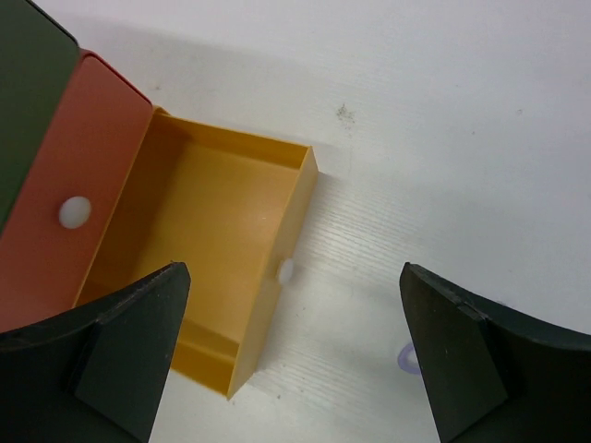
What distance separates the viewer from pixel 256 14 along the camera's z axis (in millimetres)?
360

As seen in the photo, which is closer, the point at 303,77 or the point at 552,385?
the point at 552,385

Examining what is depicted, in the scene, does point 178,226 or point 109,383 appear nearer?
point 109,383

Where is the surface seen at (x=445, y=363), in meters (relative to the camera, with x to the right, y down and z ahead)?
(0.044, 0.041, 0.103)

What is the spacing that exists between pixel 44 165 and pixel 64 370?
0.601 ft

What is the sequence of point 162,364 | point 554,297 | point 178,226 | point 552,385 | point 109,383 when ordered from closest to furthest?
point 552,385 → point 109,383 → point 162,364 → point 554,297 → point 178,226

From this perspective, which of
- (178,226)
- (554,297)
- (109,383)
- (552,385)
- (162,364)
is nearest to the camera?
(552,385)

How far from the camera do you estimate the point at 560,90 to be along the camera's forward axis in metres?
0.29

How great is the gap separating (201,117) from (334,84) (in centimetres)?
13.0

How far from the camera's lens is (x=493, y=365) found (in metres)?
0.08

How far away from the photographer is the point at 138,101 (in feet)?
0.86

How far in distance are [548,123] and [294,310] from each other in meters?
0.26

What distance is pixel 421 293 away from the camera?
4.80 inches

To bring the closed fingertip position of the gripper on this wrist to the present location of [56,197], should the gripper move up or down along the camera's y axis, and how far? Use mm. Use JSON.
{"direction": "up", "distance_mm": 35}

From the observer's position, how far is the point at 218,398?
0.997 ft

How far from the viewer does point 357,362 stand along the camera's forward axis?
28.7cm

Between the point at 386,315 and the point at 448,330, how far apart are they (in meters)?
0.20

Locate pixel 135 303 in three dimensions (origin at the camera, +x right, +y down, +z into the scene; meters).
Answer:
(-0.044, 0.023, 0.101)

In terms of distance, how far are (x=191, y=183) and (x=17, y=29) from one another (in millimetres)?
180

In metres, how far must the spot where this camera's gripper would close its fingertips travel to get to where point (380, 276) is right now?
0.16

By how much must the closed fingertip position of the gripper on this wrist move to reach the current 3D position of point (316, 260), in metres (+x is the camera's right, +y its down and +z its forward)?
(0.020, 0.013, 0.158)

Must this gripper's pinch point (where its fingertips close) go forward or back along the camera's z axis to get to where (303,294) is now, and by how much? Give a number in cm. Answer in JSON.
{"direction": "forward", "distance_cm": 15.5}

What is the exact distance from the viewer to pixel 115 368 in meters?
0.09

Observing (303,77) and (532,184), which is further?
(303,77)

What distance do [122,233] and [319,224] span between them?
0.19 metres

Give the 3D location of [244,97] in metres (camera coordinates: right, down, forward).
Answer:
(-0.046, -0.117, 0.346)

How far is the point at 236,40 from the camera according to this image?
359mm
